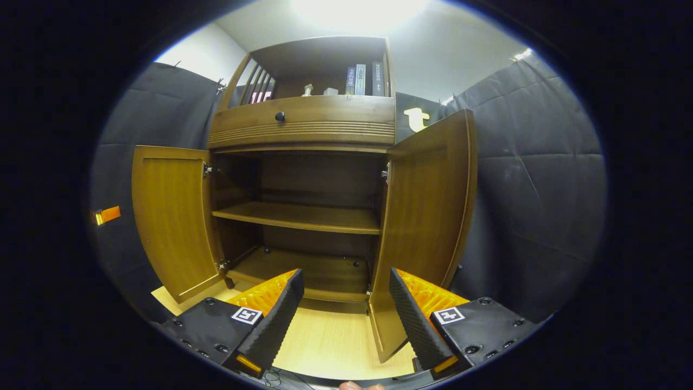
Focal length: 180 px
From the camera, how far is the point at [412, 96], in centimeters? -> 100.3 cm.
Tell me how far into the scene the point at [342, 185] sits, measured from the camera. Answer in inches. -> 25.1 in.
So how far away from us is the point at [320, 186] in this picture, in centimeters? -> 63.9 cm.
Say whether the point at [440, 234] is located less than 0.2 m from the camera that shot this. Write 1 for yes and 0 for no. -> 1
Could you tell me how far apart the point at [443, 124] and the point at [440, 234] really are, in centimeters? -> 11.8 cm.
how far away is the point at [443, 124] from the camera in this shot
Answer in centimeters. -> 13.2 cm.
